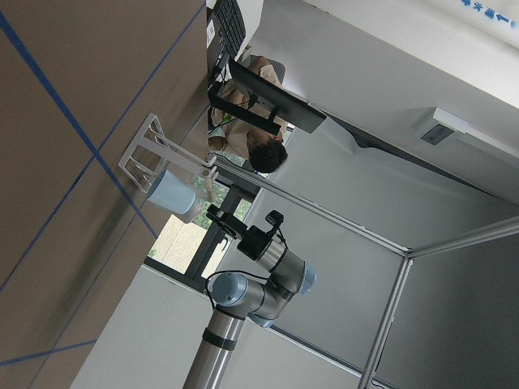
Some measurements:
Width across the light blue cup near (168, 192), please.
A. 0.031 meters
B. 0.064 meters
B. 0.064 meters
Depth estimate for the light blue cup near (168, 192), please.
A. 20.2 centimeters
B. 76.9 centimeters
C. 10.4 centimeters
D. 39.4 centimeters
B. 76.9 centimeters
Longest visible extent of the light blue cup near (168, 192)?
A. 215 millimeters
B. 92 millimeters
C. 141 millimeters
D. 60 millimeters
B. 92 millimeters
